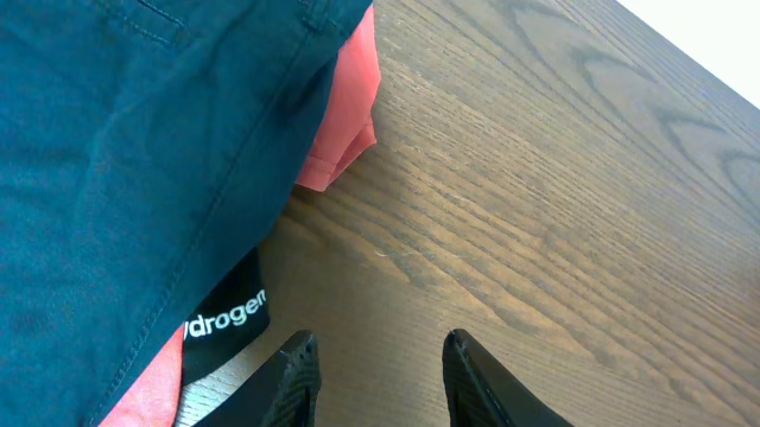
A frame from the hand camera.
Input: Is the navy cloth at (x=164, y=93) on the gripper's right or left side?
Output: For the navy cloth at (x=164, y=93), it's left.
Input: The navy cloth at (x=164, y=93) — how far ahead of the fingertips along the approach axis, in cm?
Output: 10.7 centimetres or so.
Input: What vertical correction in the tool frame aligns the tool tip with the navy cloth at (x=164, y=93), in cm?
Output: 4.6 centimetres up.
